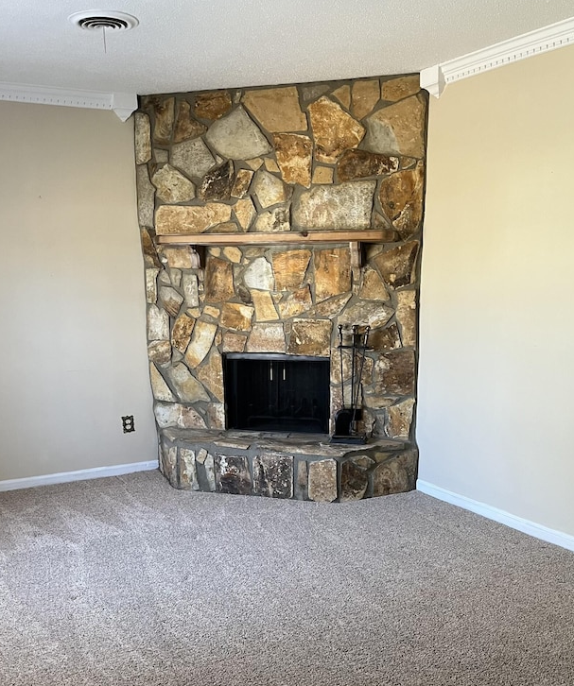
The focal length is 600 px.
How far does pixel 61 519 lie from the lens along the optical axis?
3155 mm

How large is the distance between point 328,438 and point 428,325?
875 millimetres

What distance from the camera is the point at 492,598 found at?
2.38 meters

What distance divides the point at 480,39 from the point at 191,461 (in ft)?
8.65

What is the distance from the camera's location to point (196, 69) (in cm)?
309

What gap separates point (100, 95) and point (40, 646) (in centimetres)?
286

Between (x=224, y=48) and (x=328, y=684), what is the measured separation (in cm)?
263

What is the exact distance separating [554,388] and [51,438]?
283 cm

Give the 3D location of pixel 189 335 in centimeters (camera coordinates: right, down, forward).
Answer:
(-60, -4, 372)

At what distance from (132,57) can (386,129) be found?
1363 millimetres

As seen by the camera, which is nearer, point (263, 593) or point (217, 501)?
point (263, 593)

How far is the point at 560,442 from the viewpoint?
2806 millimetres

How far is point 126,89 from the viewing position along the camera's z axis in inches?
134

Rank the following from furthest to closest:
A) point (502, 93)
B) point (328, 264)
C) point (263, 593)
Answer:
point (328, 264)
point (502, 93)
point (263, 593)

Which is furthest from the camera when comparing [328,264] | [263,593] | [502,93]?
[328,264]

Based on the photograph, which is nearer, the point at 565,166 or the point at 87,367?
the point at 565,166

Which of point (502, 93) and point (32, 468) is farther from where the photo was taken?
point (32, 468)

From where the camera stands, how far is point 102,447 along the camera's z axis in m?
3.78

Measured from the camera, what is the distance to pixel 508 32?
8.74 ft

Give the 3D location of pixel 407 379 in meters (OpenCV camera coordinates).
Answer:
(0.69, 0.21, 3.48)

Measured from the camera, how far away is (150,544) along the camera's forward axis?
2.85m

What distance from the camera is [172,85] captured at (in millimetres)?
3372

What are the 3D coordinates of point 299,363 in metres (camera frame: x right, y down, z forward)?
(0.08, 0.13, 3.70)
